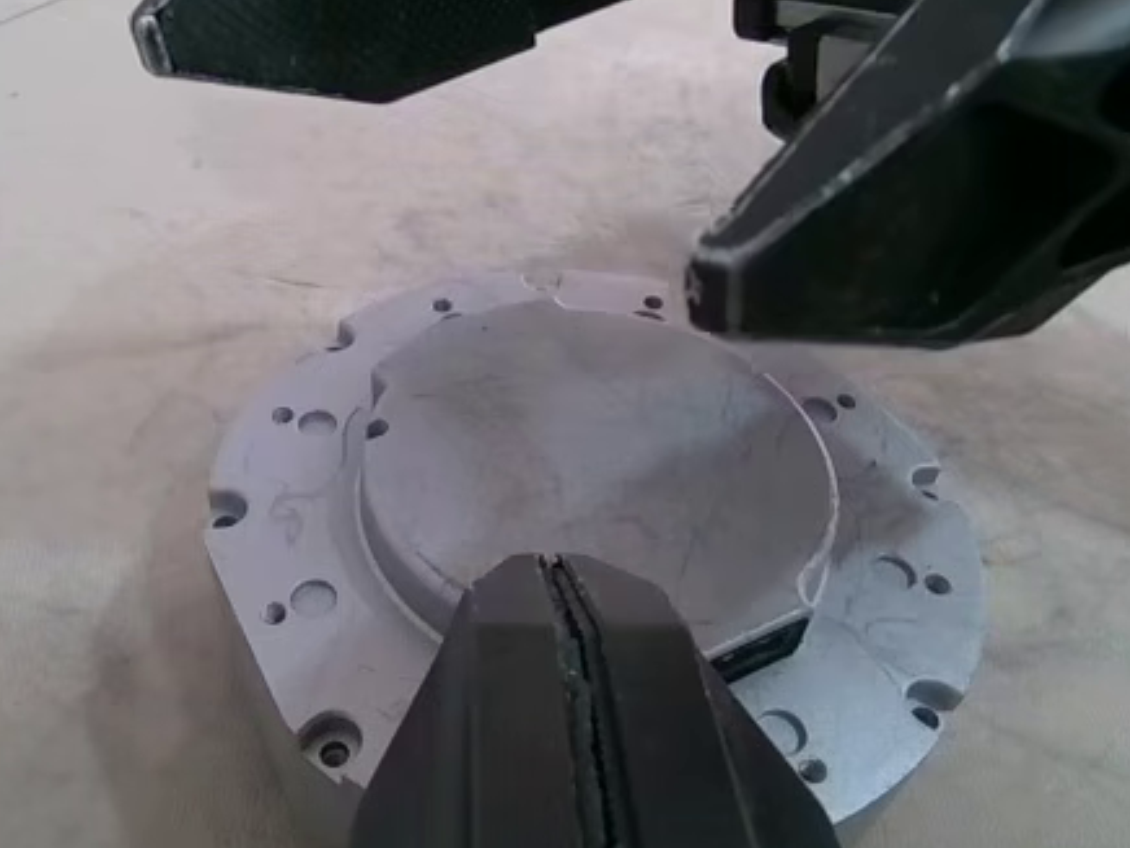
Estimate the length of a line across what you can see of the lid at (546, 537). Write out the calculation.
True size ≈ 9.8 cm
Endpoints: (205, 515), (981, 565)
Size in the image = √((981 - 205)² + (565 - 515)²) = 778 px
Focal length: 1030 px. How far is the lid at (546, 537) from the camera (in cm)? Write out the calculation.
Distance from the camera = focal length × true size / size in the image = 1030 × 9.8 / 778 = 13.0 cm
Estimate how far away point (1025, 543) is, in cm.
16.8
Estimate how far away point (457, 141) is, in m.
0.25
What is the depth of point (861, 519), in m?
0.13
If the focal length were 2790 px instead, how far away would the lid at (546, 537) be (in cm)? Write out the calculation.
Distance from the camera = focal length × true size / size in the image = 2790 × 9.8 / 778 = 35.1 cm
